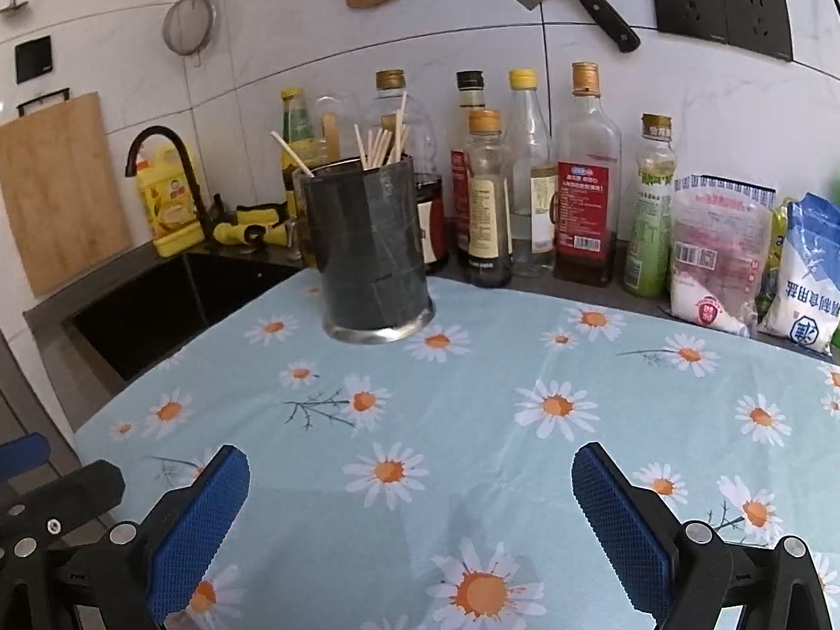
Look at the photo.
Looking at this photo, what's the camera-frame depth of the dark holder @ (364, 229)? The depth is 33.5 cm.
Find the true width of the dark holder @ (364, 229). My estimate is 9.9 cm.
